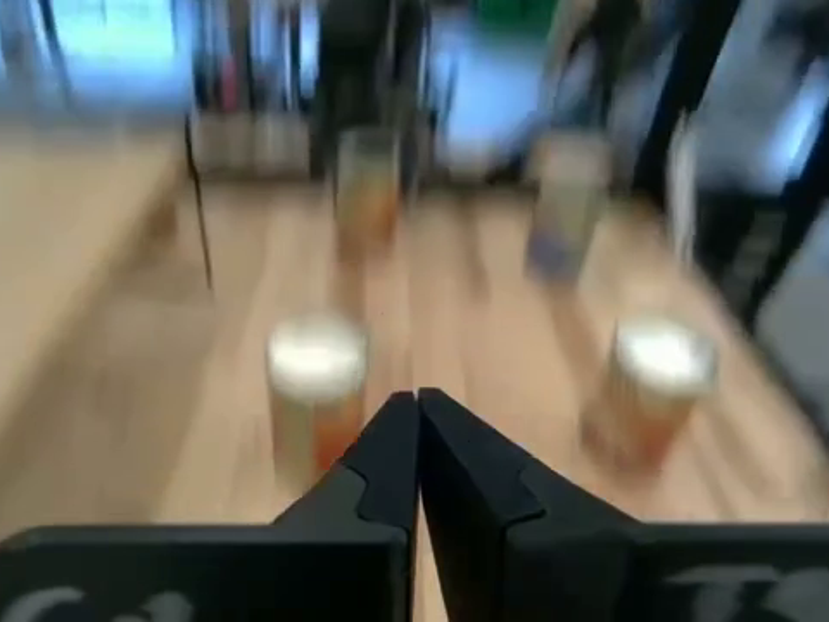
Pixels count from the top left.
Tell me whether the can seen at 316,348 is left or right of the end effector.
left
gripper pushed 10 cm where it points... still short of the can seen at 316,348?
yes
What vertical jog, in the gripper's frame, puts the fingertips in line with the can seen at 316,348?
down by 8.0 cm
